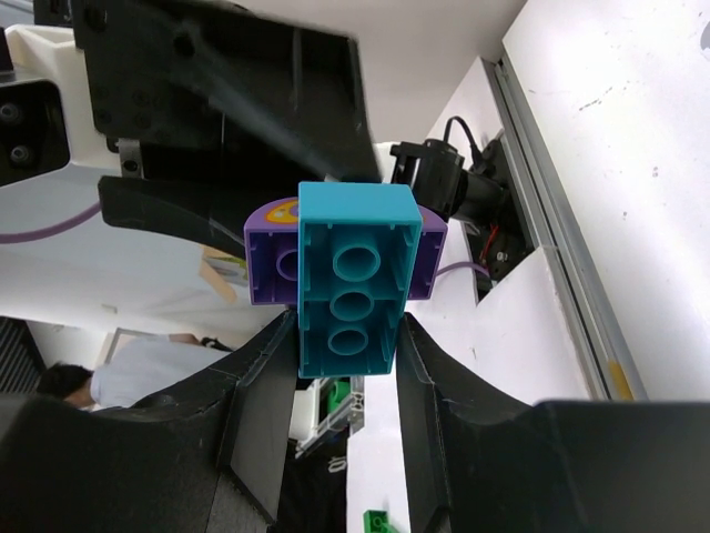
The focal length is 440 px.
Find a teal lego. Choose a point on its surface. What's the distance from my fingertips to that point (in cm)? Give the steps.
Where the fingertips would meet: pixel (347, 319), depth ≈ 14.9 cm
Teal lego: pixel (357, 279), depth ≈ 11.7 cm
Ahead = object depth - fingertip depth = 11.7 - 14.9 = -3.2 cm
Right of the fingertips ≈ 0.4 cm
Down from the fingertips ≈ -1.5 cm
Distance = √(ahead² + right² + down²) = √((-3.2)² + 0.4² + (-1.5)²) = 3.6 cm
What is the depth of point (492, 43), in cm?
68.3
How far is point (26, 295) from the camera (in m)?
2.353
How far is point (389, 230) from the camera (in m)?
0.116
